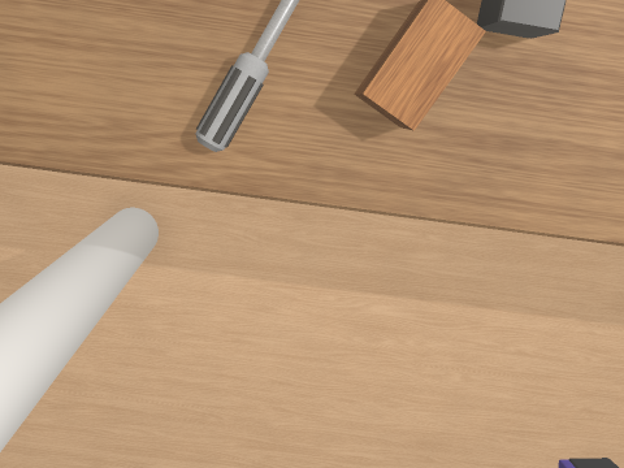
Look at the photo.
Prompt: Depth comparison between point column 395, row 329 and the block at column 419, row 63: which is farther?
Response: point column 395, row 329

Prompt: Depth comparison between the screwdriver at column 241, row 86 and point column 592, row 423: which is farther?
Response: point column 592, row 423

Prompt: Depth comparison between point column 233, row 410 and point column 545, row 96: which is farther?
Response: point column 233, row 410

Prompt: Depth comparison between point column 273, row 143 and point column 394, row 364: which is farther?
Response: point column 394, row 364

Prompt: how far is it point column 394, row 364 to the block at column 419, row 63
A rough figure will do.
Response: 98cm

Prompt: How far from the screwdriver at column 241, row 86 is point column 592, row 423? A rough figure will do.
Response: 120cm

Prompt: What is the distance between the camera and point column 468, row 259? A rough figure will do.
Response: 121cm

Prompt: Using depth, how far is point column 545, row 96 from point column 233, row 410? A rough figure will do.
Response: 100cm

